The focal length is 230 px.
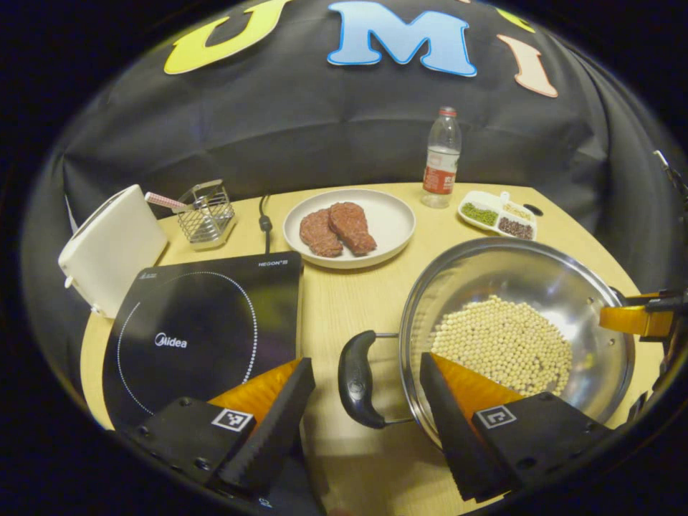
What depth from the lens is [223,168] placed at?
44.9 centimetres

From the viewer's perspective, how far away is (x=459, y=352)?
0.187 metres

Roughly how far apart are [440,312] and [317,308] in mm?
143

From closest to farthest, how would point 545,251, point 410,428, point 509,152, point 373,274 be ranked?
point 410,428 < point 545,251 < point 373,274 < point 509,152

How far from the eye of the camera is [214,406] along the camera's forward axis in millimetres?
67

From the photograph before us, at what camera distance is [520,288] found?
0.716 ft

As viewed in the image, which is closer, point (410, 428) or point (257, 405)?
point (257, 405)

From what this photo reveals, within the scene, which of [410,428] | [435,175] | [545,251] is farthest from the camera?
[435,175]

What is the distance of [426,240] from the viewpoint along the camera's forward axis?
1.167 feet

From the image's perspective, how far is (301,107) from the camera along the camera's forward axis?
0.376 m

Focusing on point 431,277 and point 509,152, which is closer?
point 431,277

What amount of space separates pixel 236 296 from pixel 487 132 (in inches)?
25.77

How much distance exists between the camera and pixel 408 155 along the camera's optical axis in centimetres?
47.3

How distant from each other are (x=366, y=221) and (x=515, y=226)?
0.922ft

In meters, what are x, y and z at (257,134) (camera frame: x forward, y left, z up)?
(0.406, 0.193, 0.304)

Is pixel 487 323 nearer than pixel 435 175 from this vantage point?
Yes

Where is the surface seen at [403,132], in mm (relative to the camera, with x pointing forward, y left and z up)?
(430, -128, 320)

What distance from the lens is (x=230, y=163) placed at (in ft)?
1.461

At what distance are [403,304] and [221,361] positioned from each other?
0.704 feet

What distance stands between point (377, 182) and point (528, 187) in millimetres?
509

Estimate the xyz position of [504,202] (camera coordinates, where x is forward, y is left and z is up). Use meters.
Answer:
(0.392, -0.344, 0.139)

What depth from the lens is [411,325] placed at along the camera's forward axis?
15.1 cm

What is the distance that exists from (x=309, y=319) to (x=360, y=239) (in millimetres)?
150
